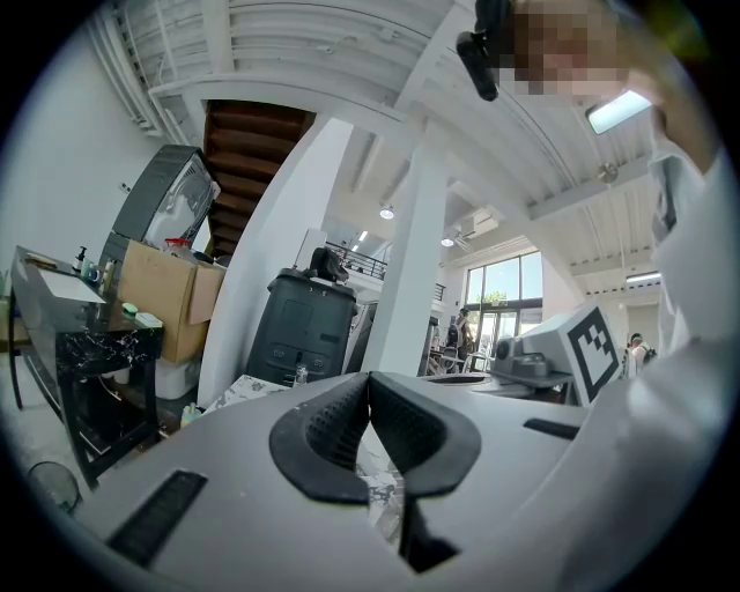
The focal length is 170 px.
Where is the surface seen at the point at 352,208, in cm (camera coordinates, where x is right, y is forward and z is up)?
(-46.8, 551.5, 274.5)

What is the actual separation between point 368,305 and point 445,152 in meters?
1.412

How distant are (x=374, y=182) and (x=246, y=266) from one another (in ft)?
16.739

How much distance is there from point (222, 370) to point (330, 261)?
0.913 m

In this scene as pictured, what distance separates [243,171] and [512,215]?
10.153 feet

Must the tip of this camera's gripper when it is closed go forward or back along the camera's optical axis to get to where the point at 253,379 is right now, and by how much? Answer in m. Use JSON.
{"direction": "forward", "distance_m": 0.447}

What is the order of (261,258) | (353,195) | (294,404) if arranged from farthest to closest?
1. (353,195)
2. (261,258)
3. (294,404)

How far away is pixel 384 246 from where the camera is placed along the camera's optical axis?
21.111ft

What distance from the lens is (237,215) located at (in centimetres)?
197.1

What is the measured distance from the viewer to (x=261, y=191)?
1.697 metres

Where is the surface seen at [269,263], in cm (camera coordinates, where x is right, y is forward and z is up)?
(-70.2, 117.4, 20.1)

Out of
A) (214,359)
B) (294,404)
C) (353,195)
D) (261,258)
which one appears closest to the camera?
(294,404)

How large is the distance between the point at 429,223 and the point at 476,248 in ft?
19.891

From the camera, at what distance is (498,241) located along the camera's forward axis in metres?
4.851

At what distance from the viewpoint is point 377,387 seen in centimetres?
9.5

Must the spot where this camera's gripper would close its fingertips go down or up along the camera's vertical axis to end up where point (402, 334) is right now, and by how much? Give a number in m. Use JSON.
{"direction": "down", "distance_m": 0.150}

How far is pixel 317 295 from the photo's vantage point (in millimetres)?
986

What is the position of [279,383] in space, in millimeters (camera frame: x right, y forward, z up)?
(-483, 846, -519)

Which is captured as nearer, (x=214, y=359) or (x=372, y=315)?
(x=214, y=359)

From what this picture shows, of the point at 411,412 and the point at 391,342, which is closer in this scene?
the point at 411,412

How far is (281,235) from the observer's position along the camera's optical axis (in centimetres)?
122.9

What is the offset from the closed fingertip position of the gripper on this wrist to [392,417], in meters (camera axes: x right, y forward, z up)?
(0.006, -0.029, -0.016)

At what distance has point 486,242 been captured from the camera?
5.293 metres

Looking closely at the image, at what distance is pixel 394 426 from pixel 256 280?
1185mm

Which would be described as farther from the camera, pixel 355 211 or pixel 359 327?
pixel 355 211

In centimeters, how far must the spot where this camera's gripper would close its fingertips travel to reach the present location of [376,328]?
81.5

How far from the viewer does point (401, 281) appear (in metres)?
0.808
